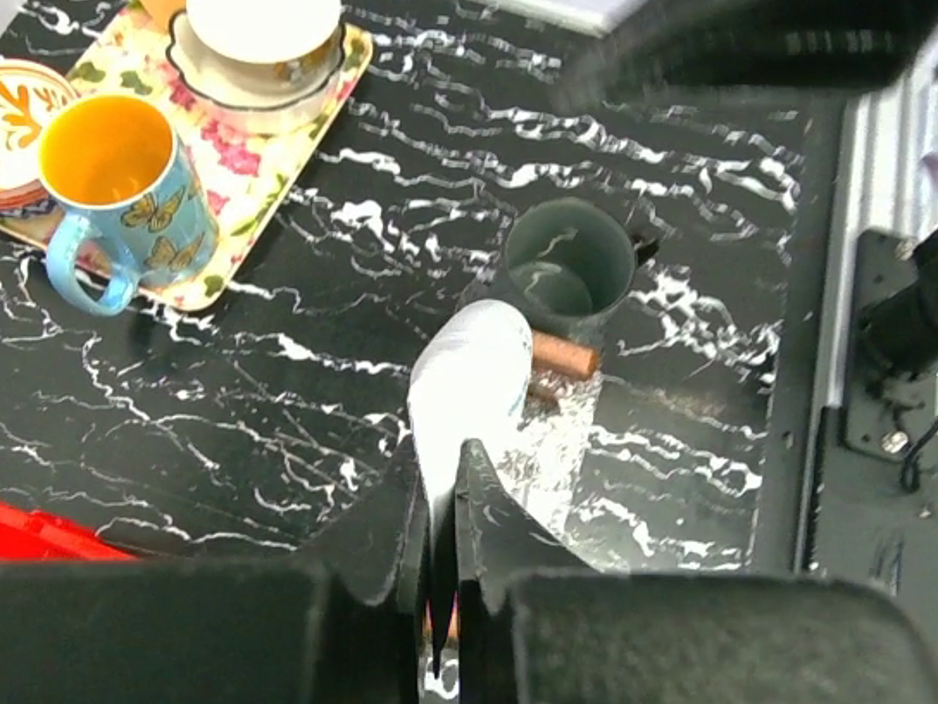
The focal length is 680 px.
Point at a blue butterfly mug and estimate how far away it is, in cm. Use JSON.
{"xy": [116, 169], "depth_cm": 46.1}
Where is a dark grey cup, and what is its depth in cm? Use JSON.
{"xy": [569, 261], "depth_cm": 51.1}
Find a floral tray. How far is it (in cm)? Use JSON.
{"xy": [247, 171], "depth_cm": 54.3}
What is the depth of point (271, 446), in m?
0.474
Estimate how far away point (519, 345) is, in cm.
19.3
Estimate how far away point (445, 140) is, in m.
0.573
